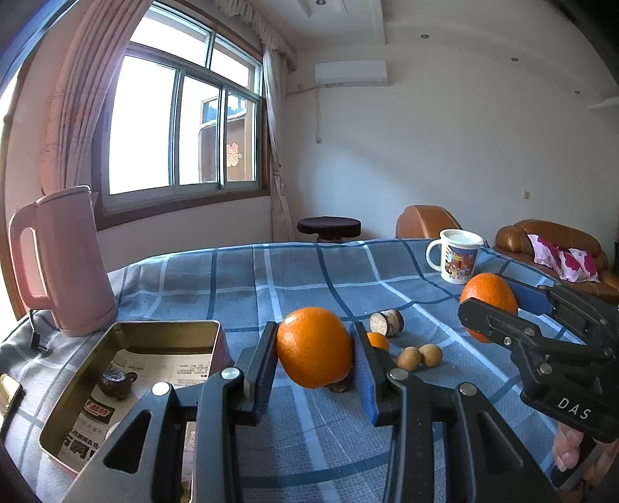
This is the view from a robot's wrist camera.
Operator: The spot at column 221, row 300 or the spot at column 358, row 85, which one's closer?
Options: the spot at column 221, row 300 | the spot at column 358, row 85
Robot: the spot at column 221, row 300
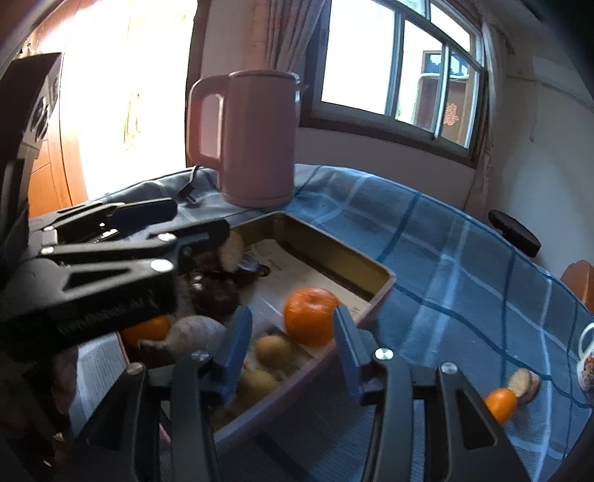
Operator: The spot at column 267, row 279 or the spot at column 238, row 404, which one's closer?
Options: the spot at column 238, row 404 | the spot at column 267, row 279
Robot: the spot at column 238, row 404
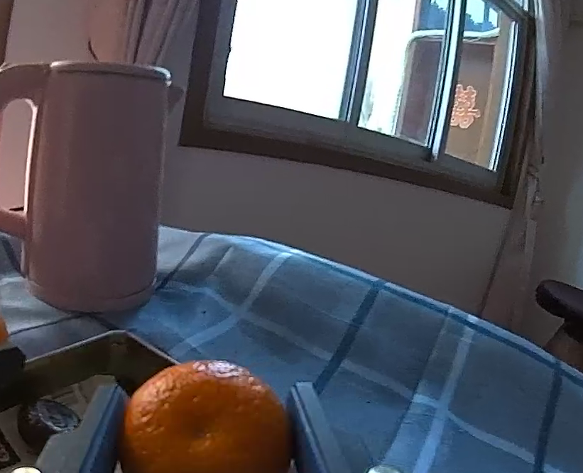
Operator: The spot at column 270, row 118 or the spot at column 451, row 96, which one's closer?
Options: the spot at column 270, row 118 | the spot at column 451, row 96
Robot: the spot at column 270, row 118
